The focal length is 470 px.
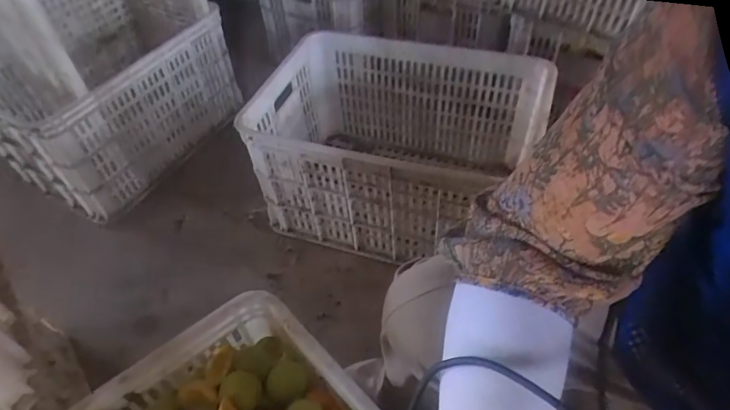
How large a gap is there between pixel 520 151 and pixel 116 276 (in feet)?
3.03

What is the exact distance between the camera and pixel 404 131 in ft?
3.75

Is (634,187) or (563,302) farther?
(563,302)

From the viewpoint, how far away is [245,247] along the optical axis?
3.308 ft

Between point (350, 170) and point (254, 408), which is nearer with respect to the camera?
point (254, 408)

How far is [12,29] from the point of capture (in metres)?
0.94

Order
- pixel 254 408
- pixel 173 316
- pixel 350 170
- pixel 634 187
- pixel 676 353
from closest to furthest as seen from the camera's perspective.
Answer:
pixel 634 187 → pixel 676 353 → pixel 254 408 → pixel 350 170 → pixel 173 316

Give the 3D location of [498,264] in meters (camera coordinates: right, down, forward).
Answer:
(0.085, 0.038, 0.301)

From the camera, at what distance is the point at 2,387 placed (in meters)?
0.48

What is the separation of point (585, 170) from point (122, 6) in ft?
4.37

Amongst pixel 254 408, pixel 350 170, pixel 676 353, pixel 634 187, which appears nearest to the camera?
pixel 634 187

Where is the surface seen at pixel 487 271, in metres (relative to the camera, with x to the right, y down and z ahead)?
(0.080, 0.044, 0.307)

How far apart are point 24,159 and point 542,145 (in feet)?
3.75

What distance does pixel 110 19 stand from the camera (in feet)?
3.89

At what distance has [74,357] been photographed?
2.769ft

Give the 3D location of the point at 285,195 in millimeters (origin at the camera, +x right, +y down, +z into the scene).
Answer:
(-159, -20, 936)

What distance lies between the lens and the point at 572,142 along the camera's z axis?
0.28 m

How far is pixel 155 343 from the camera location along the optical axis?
86.1 centimetres

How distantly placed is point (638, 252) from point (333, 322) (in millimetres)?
639

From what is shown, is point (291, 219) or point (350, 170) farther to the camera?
point (291, 219)

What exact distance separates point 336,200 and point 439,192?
0.717ft

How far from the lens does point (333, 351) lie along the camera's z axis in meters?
0.84

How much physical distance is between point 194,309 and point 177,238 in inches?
8.59
